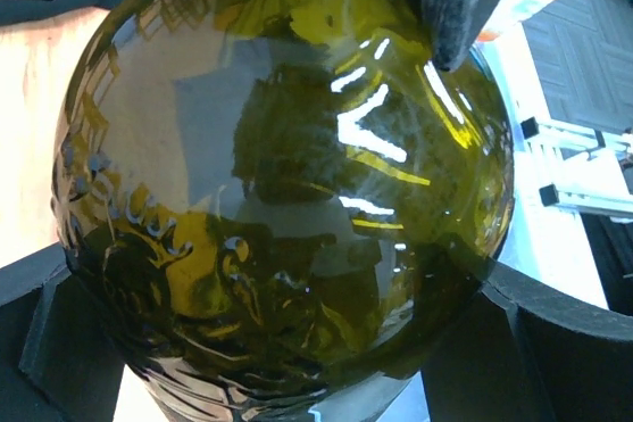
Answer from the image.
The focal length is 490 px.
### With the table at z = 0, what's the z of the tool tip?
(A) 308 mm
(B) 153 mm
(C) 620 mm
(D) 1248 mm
A

